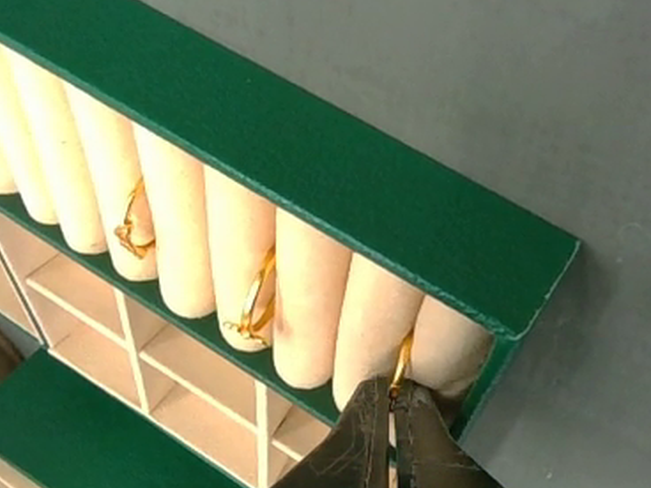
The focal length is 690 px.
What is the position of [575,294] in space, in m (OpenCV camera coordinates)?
(0.046, 0.009, 0.122)

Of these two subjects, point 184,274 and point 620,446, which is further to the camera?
point 184,274

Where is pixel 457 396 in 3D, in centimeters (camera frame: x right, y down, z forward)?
(2.6, 3.1, 13.5)

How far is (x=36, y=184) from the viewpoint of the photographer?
7.02 inches

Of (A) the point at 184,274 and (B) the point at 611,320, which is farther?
(A) the point at 184,274

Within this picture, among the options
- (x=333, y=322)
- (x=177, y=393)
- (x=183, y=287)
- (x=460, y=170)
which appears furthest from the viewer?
(x=177, y=393)

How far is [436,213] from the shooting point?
0.116 meters

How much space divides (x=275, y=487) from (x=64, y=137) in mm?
100

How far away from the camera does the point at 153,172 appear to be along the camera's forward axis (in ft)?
0.468

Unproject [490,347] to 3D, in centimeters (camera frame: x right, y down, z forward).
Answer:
(3.0, 1.9, 12.3)

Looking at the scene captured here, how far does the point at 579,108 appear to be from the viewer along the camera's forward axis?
10.0cm

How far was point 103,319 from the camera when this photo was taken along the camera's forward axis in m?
0.224

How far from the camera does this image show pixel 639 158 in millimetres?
98

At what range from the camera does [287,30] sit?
12.6 cm

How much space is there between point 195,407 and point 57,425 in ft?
0.237

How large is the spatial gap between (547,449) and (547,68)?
96mm

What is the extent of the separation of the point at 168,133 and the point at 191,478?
17.7 centimetres

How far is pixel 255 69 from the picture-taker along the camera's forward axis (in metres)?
0.134

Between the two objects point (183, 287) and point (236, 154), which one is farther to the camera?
point (183, 287)

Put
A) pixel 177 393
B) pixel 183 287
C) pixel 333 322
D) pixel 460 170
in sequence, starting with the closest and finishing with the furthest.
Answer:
pixel 460 170 < pixel 333 322 < pixel 183 287 < pixel 177 393

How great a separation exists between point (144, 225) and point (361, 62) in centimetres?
6.7

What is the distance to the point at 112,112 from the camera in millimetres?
138

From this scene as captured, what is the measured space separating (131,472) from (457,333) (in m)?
0.188
